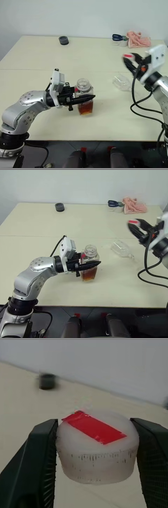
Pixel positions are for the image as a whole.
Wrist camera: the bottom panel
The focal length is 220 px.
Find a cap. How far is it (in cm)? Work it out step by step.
Location: (97, 446)
Endpoints: (56, 443), (136, 452)
Span in pixels = √((136 − 56)² + (452 − 443)²) = 81 px
Actual span ≈ 3.1 cm
Depth = focal length × actual span ÷ span in pixels = 220 × 3.1 ÷ 81 = 8.4 cm
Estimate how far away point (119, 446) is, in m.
0.081
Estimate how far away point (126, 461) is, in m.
0.083
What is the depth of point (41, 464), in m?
0.066
